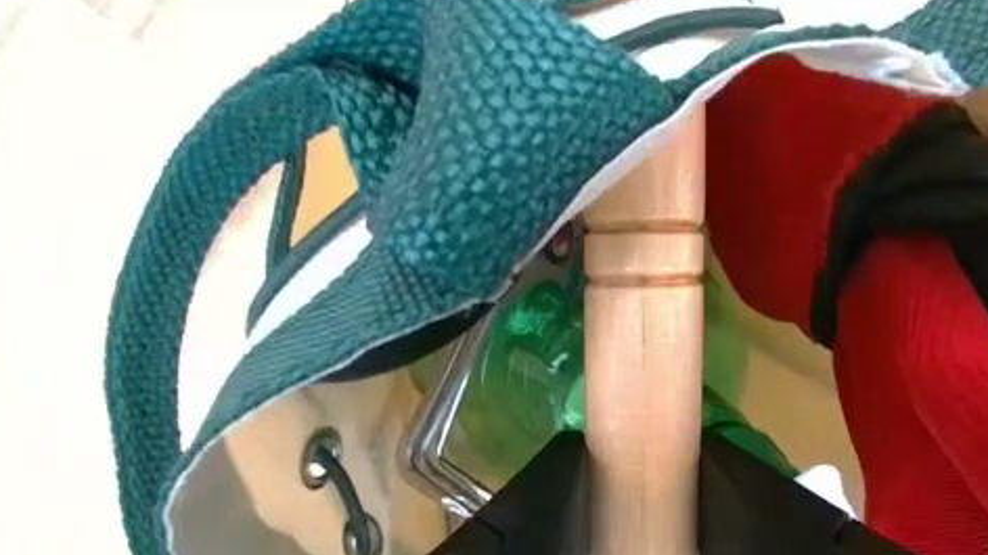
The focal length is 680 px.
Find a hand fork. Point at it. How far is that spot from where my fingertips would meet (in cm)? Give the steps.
Where the fingertips would meet: pixel (644, 470), depth ≈ 11.0 cm
Hand fork: pixel (643, 367), depth ≈ 9.5 cm
Ahead = object depth - fingertip depth = 9.5 - 11.0 = -1.5 cm
Right of the fingertips ≈ -0.1 cm
Down from the fingertips ≈ -1.7 cm
Distance = sqrt(ahead^2 + right^2 + down^2) = sqrt((-1.5)^2 + (-0.1)^2 + (-1.7)^2) = 2.3 cm
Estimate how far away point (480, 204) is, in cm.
7.3
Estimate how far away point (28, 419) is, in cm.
19.3
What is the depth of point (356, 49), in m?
0.088
